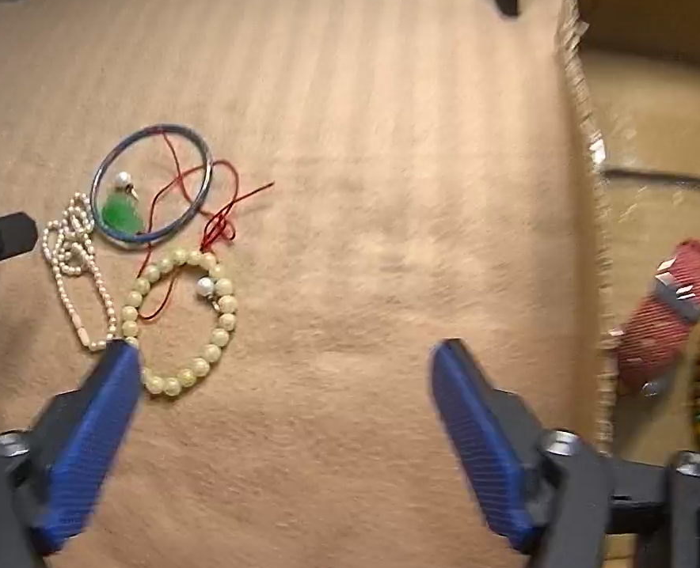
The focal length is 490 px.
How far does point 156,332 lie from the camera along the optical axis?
203mm

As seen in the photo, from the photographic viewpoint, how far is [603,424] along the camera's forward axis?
113mm

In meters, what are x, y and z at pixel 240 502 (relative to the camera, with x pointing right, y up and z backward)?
(-0.040, -0.088, -0.176)

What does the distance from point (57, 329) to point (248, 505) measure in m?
0.127

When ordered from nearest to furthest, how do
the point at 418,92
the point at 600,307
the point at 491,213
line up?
the point at 600,307 < the point at 491,213 < the point at 418,92

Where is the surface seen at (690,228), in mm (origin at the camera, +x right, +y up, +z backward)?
(154, 18, -179)

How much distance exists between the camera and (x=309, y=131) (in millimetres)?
226

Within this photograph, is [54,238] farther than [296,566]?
Yes

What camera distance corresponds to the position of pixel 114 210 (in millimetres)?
226

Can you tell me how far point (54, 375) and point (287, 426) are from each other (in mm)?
118

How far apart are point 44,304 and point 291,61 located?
0.610 ft

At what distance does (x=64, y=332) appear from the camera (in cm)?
20.8

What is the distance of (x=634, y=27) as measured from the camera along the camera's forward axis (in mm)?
195

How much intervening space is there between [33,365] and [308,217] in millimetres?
156

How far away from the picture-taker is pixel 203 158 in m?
0.229

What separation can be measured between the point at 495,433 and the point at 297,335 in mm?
121

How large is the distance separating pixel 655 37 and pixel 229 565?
1.041 feet

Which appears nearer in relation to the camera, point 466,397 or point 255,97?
point 466,397

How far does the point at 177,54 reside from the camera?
25.8cm

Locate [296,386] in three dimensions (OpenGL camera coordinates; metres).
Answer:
(-0.020, -0.041, -0.189)

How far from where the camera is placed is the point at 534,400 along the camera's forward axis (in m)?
0.174

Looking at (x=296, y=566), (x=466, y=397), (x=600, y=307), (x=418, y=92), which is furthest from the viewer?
(x=418, y=92)
